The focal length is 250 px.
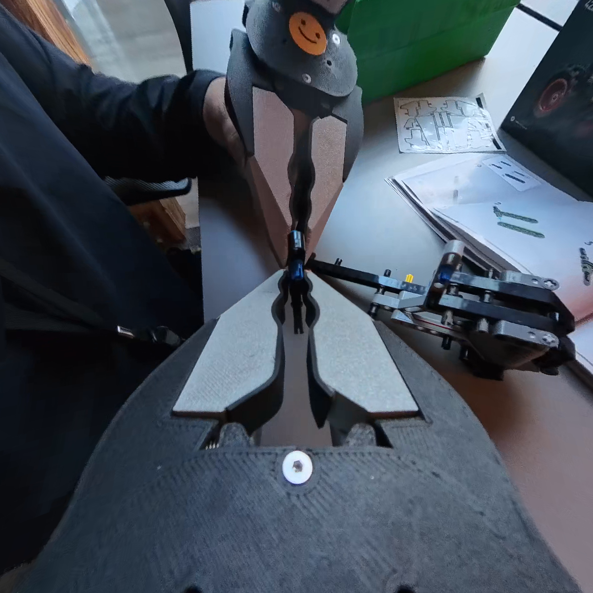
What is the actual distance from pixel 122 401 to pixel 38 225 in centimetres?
14.7

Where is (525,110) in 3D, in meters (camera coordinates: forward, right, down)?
(0.264, 0.244, -0.197)

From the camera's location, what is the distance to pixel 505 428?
6.05 inches

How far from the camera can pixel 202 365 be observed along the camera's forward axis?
7.6cm

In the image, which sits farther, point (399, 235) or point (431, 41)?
point (431, 41)

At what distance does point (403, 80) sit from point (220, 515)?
45.3cm

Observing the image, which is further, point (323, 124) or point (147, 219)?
point (147, 219)

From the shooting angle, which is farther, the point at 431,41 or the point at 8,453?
the point at 431,41

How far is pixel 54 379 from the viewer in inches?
6.81

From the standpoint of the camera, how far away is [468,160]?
0.268 m

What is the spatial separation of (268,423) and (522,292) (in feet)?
0.535

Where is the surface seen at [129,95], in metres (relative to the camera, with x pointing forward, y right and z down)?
(0.252, -0.169, -0.204)

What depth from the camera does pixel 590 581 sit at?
12.2 centimetres

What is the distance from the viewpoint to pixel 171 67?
215.4 centimetres

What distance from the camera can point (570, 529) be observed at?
131 mm

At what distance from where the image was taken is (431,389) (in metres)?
0.070

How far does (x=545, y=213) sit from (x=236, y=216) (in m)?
0.275

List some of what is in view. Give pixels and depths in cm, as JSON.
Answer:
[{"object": "open instruction booklet", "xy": [513, 208], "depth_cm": 22.2}, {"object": "sticker sheet", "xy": [446, 125], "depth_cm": 30.0}, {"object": "small black pin", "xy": [296, 240], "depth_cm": 13.8}, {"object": "dark box", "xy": [561, 96], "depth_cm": 23.4}, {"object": "green bin", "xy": [417, 41], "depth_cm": 29.0}, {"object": "blue pin", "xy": [296, 269], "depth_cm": 12.8}]
